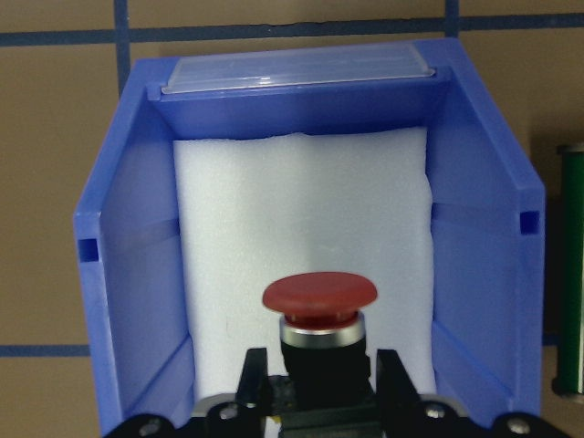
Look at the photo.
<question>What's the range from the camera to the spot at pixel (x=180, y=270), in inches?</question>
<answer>11.3in.</answer>
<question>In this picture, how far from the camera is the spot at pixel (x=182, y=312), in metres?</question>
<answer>Looks like 0.288m.</answer>
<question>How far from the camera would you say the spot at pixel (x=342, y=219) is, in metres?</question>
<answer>Roughly 0.287m from the viewpoint.</answer>
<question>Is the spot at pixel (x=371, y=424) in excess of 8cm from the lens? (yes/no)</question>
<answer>Yes.</answer>
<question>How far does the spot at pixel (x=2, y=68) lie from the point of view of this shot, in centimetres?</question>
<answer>It's roughly 31.1cm from the lens.</answer>
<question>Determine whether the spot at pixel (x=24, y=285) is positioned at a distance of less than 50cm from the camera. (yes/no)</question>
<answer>Yes.</answer>
